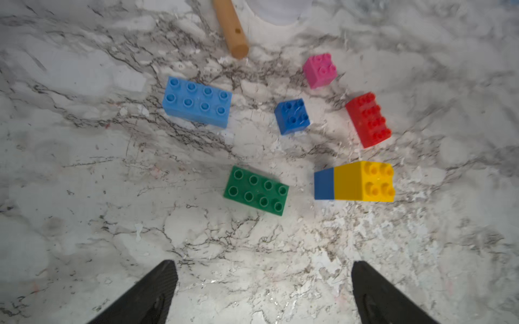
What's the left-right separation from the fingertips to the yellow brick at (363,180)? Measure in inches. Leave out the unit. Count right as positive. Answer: +3.4
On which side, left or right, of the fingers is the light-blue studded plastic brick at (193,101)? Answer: left
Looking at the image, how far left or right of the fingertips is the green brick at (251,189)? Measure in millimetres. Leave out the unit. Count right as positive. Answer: -11
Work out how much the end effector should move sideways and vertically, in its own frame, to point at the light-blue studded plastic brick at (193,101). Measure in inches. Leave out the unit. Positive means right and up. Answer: [-2.7, +2.3]
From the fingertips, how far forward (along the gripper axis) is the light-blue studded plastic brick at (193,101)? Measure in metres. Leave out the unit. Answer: 0.131
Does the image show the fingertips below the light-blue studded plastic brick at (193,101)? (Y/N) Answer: Y
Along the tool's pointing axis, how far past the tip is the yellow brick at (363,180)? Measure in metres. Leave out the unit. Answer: 0.069
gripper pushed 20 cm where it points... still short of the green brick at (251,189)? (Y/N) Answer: N
